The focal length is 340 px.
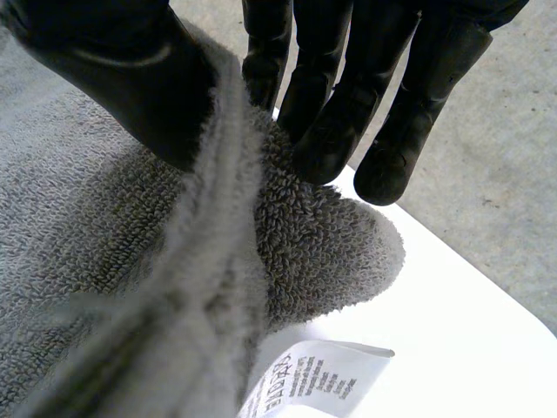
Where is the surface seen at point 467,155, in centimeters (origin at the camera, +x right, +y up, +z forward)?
(34.3, 9.1, 60.7)

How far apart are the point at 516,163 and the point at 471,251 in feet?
0.57

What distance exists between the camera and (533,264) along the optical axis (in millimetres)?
596

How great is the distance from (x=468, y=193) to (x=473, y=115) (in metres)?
0.14

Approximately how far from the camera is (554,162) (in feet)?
1.81

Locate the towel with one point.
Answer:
[105, 252]

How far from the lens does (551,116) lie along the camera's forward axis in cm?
54.1

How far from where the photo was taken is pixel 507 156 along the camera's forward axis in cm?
57.9

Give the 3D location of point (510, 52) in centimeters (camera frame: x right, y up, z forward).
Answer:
(37.8, 24.7, 54.6)

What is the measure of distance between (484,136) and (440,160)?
7.9cm

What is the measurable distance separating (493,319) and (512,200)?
205mm

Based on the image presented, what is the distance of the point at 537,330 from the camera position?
581 mm

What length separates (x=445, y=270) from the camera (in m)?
0.58

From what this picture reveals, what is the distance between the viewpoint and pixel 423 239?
625mm

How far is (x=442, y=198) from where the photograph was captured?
0.64 meters

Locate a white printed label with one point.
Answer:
[313, 379]
